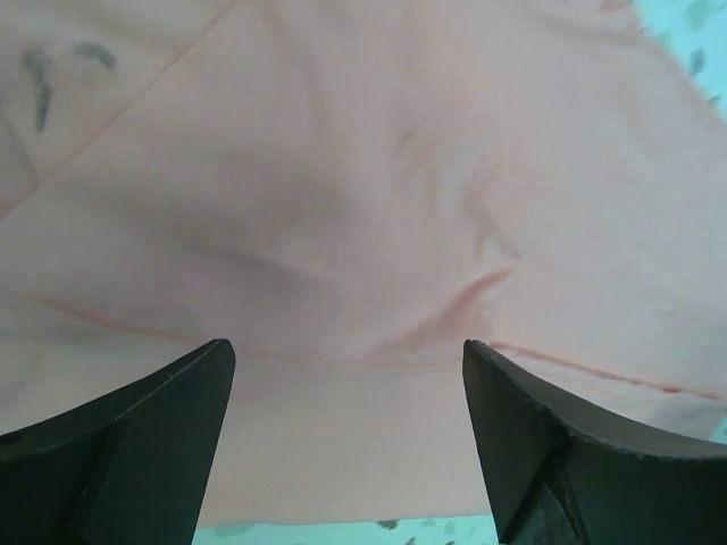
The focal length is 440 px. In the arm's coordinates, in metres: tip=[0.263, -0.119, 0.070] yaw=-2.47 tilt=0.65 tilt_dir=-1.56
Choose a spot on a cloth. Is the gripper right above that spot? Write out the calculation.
Cloth: at (349, 187)
Where the gripper would land: (295, 291)
Error right in the image ≈ 0.026 m
Error up in the image ≈ 0.044 m
Image right, in the arm's axes = (cos(yaw), sin(yaw)) = (cos(-2.47), sin(-2.47)) = (-0.783, -0.622)
Image up, in the arm's axes = (-sin(yaw), cos(yaw)) = (0.622, -0.783)
Move = error right × image right + error up × image up = 0.026 × (-0.783, -0.622) + 0.044 × (0.622, -0.783) = (0.007, -0.051) m
Target = tip + move = (0.263, -0.119) + (0.007, -0.051) = (0.270, -0.170) m
Distance to move = √(0.007² + (-0.051)²) = 0.051 m
Lined up (within 0.02 m)? 0.051 ≥ 0.02, so no
